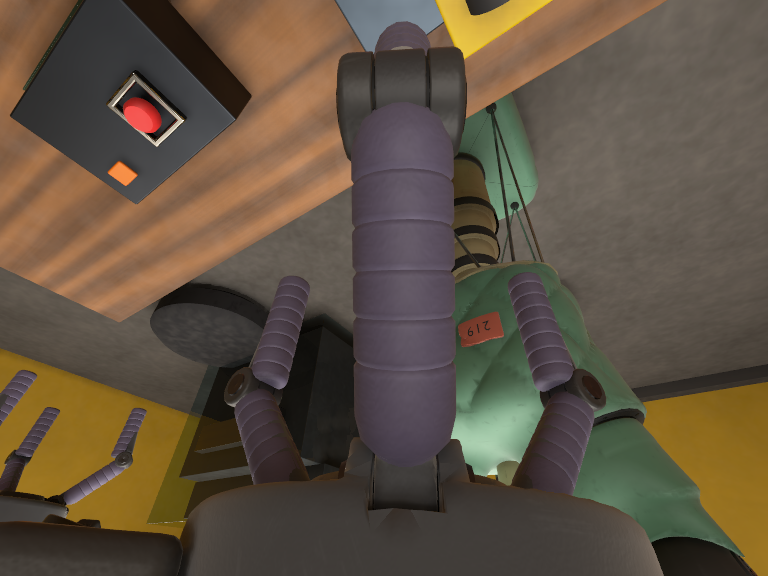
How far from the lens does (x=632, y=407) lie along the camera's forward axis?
439 millimetres

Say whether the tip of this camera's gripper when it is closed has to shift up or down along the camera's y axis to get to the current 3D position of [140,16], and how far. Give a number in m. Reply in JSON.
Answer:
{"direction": "up", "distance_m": 0.186}

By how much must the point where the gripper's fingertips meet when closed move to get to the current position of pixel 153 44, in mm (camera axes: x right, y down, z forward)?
(-192, -173, 144)

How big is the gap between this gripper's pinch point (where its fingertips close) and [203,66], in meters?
0.299

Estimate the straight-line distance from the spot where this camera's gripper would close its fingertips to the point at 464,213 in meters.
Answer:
0.763

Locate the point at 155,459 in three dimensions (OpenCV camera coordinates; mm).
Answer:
(-1985, 1490, 2996)

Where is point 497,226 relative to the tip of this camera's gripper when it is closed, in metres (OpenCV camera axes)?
(0.293, -0.141, 0.784)

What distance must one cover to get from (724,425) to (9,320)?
4710 mm

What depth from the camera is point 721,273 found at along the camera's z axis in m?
1.642

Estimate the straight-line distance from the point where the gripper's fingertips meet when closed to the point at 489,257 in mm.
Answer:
676

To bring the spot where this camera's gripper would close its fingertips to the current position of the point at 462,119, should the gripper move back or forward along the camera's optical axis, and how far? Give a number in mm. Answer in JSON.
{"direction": "back", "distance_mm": 88}

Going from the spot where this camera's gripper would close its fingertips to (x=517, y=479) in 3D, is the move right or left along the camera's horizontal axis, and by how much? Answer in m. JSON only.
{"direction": "right", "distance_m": 0.026}

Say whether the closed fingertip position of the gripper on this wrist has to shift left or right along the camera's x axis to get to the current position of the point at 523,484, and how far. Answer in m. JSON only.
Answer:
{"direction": "right", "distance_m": 0.027}

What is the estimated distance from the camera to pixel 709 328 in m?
1.991

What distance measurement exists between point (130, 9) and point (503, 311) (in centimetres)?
50.4

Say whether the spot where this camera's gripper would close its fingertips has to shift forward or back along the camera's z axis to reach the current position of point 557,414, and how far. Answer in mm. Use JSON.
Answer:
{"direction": "back", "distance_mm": 25}

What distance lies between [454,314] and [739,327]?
239.7 centimetres

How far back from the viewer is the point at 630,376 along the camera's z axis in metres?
2.475

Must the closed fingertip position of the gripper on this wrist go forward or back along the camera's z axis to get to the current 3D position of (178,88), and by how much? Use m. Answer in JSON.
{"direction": "forward", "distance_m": 0.169}

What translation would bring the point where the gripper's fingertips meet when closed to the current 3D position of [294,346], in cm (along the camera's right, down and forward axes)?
(-4.3, 4.5, 0.4)
